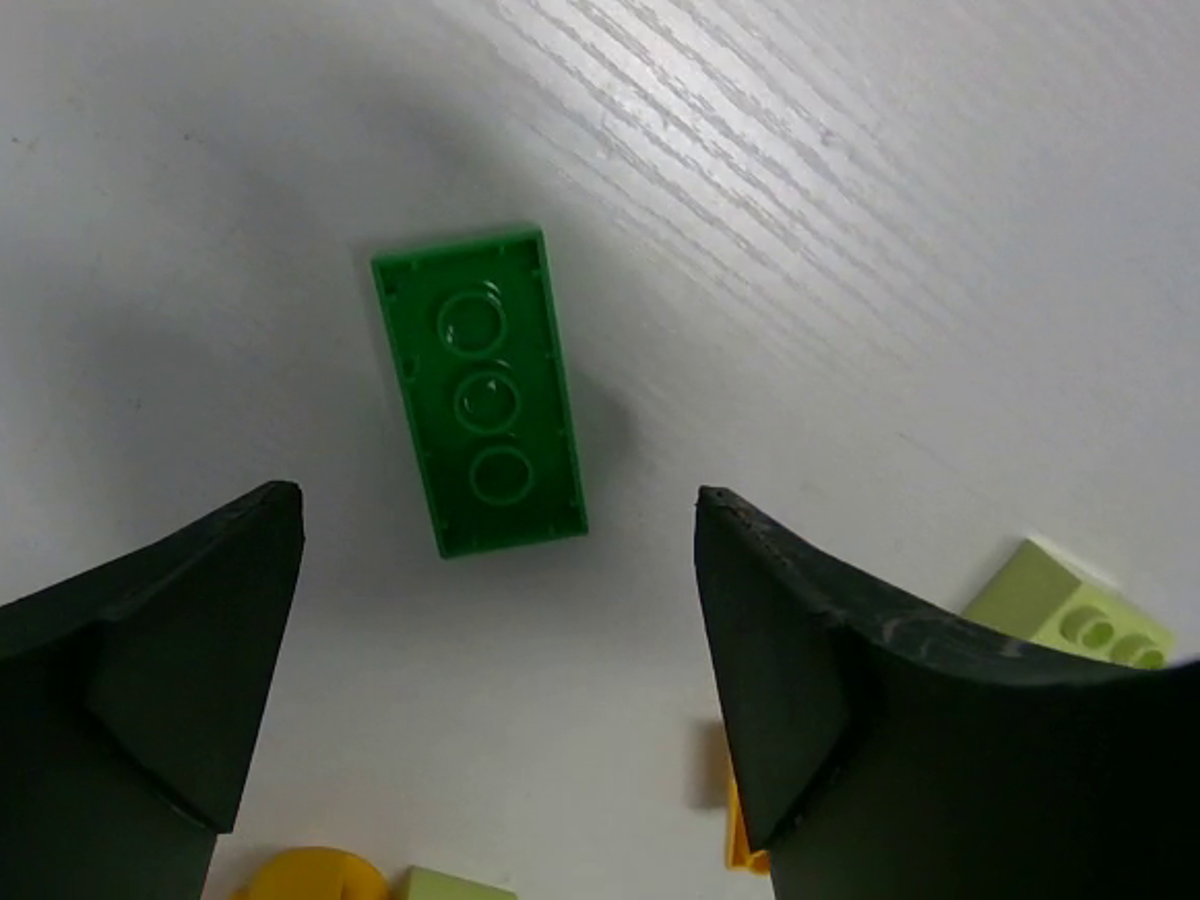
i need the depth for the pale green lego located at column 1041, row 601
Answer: 18.2 cm.
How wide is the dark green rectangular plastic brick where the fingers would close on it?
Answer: 3.1 cm.
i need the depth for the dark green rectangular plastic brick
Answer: 15.4 cm.
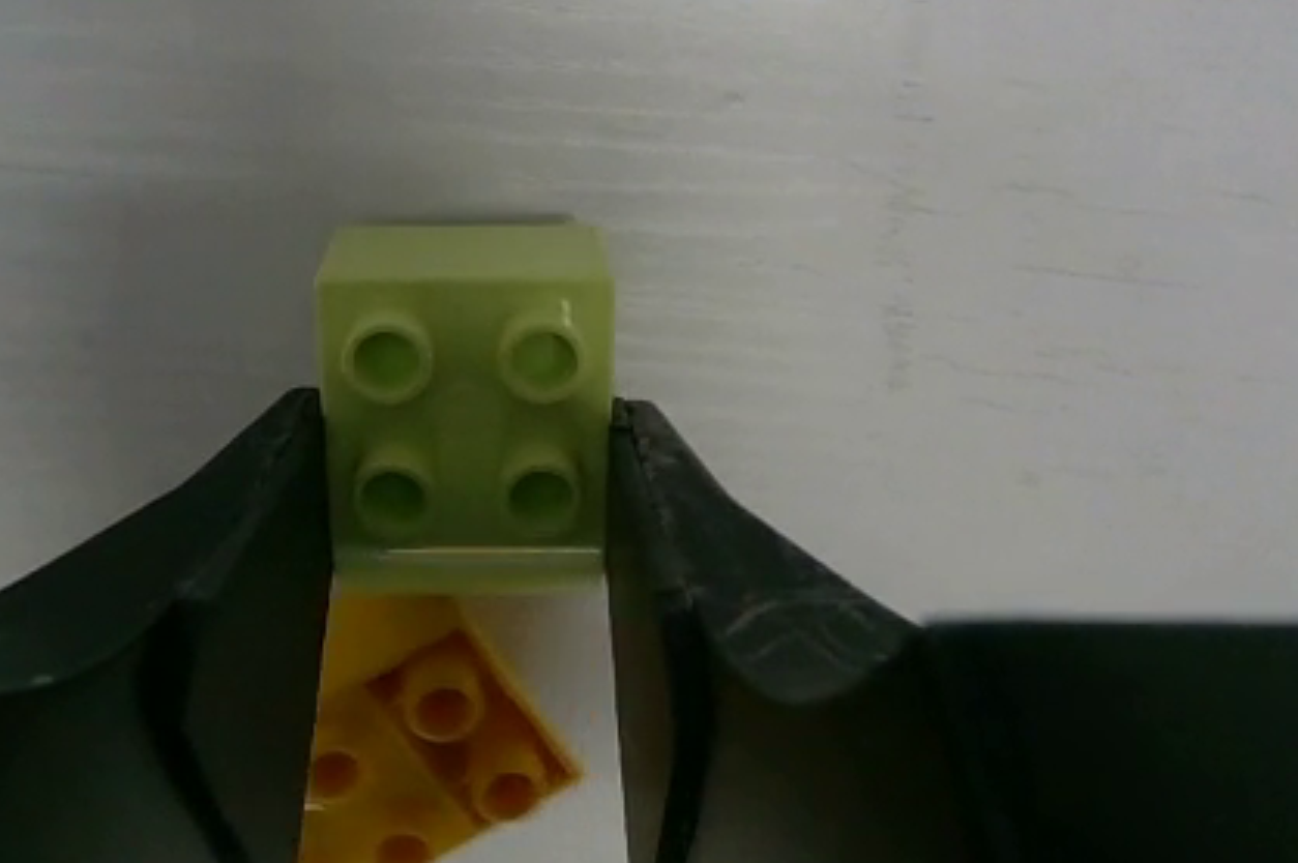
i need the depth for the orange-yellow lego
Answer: 15.3 cm.
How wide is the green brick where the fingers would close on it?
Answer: 3.1 cm.
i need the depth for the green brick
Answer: 13.1 cm.
